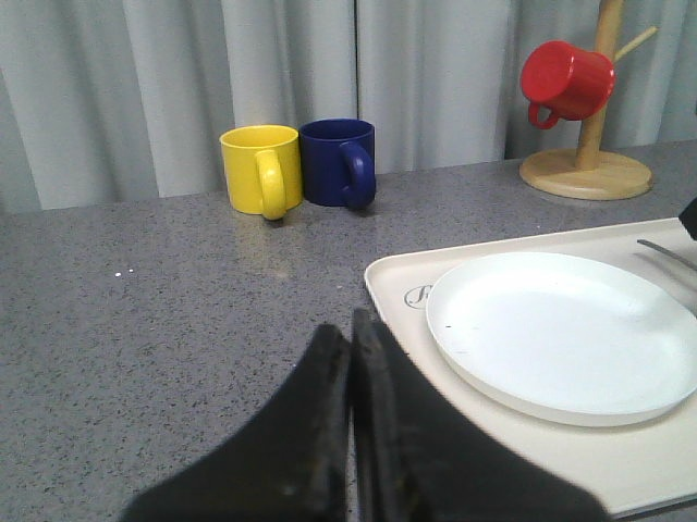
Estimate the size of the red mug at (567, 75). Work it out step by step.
Physical size ~ 8.5 cm
Edge pixels: (559, 40), (577, 118)
Apparent size = sqrt((577 - 559)**2 + (118 - 40)**2) = 80 px
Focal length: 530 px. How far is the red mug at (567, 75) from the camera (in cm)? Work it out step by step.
Depth = focal length * physical size / apparent size = 530 * 8.5 / 80 = 56.3 cm
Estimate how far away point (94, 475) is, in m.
0.304
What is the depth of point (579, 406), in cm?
33.1
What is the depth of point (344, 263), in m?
0.505
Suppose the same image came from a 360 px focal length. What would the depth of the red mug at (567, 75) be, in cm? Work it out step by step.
Depth = focal length * physical size / apparent size = 360 * 8.5 / 80 = 38.2 cm
